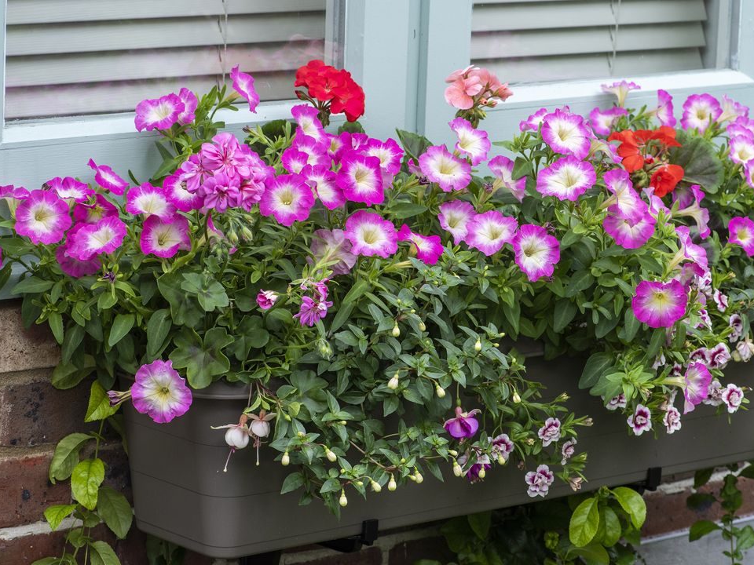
**Question:** what is distance of the black metal bracket at (356, 540) to the camera
I need it in cm.
**Answer:** 186 cm

**Question:** camera to the taupe plastic planter distance pls
I need it in cm.
**Answer:** 178 cm

**Question:** Can you tell how far the surface at (71, 220) is from the camera, in cm?
**Answer:** 174 cm

**Question:** What's the depth of the surface at (175, 223) in this frame, in cm?
**Answer:** 172 cm

